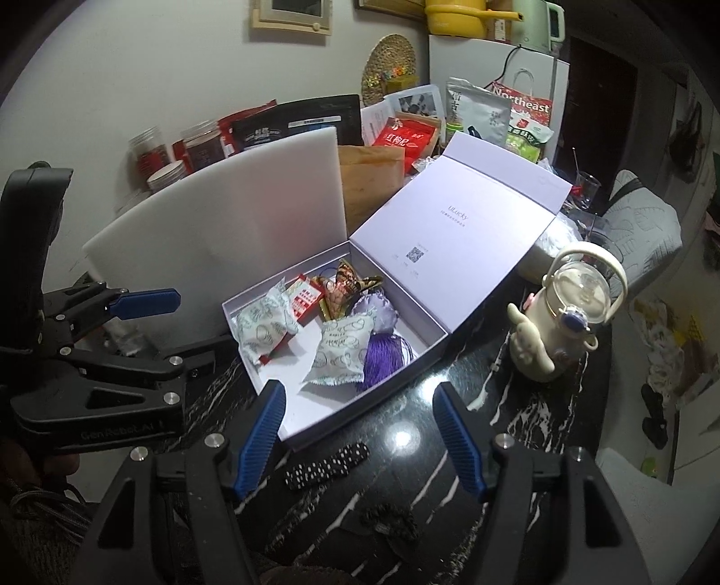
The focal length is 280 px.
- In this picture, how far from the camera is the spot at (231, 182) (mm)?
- ~282 millimetres
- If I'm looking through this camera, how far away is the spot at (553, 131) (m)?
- ~0.548 metres
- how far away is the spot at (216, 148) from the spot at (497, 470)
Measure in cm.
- ~43.8 centimetres
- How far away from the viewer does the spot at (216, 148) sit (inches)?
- ~12.0 inches
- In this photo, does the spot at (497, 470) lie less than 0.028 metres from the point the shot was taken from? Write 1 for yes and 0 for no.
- 0
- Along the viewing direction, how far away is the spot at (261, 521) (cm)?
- ~22.6 centimetres
